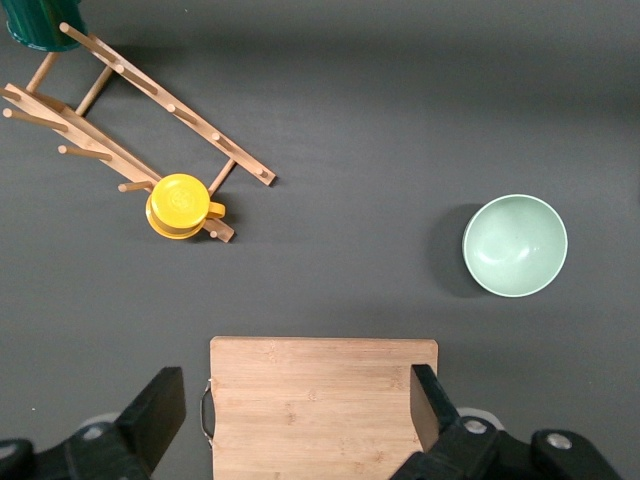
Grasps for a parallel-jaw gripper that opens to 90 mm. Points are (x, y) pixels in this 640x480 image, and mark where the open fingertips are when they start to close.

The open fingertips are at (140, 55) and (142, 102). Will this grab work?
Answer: Yes

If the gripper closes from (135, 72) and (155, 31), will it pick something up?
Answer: No

